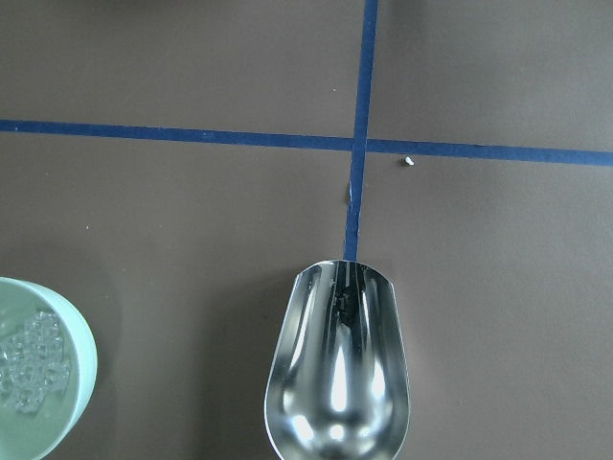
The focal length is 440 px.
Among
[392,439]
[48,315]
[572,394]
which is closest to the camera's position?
[392,439]

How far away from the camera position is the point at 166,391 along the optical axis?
350 millimetres

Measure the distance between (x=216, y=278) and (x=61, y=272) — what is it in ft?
0.430

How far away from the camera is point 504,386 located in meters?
0.322

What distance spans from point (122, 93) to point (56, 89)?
0.058 metres

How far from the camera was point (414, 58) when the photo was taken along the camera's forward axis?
336 millimetres

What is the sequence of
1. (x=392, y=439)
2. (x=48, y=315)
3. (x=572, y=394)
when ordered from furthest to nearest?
(x=48, y=315) > (x=572, y=394) > (x=392, y=439)

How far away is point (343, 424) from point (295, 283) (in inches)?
4.01

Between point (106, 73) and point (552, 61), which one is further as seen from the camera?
point (106, 73)

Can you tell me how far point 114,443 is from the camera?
13.91 inches

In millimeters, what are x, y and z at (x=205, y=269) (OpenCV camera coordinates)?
(-81, 32, 349)

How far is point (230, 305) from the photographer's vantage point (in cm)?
34.6

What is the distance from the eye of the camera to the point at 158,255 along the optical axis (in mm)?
354

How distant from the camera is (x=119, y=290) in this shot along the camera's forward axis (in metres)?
0.357

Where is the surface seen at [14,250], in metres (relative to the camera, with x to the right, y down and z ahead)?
(-0.244, 0.018, 0.368)

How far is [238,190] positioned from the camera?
348 mm

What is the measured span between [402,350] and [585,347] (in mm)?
133

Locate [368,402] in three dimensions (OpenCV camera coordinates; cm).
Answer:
(4.1, 12.0, 30.4)

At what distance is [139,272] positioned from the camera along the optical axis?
355mm

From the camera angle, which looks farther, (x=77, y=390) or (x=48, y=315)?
(x=48, y=315)

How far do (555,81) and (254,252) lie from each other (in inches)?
10.11

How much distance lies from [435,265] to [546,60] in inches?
6.74

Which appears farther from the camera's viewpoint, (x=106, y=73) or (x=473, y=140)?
(x=106, y=73)
